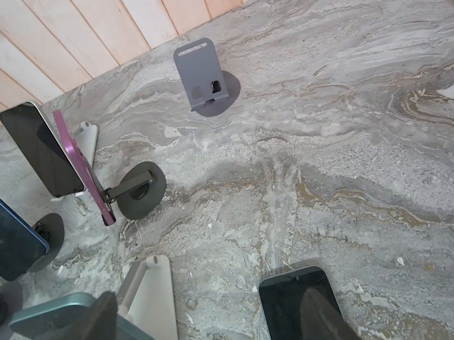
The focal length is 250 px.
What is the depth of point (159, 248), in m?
0.336
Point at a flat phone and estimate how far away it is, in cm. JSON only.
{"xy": [281, 314], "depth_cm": 24.9}
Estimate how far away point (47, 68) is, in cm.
52.9
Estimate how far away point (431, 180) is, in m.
0.260
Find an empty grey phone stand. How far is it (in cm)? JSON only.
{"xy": [202, 74], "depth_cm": 35.3}
